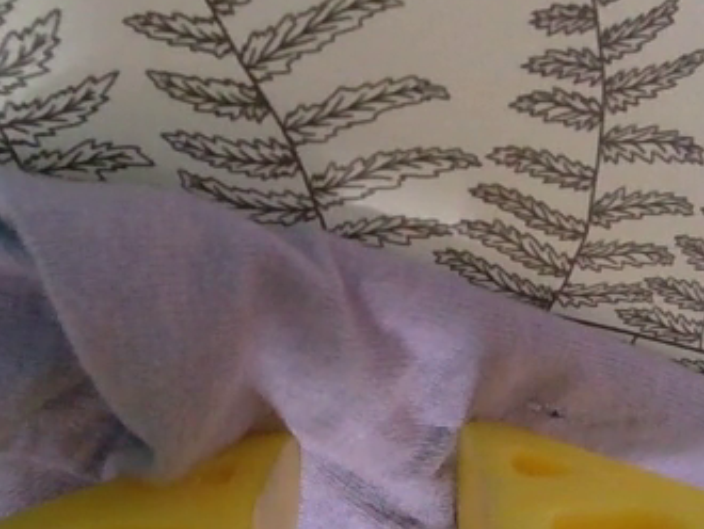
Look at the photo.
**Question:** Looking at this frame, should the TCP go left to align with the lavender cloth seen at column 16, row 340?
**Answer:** Yes

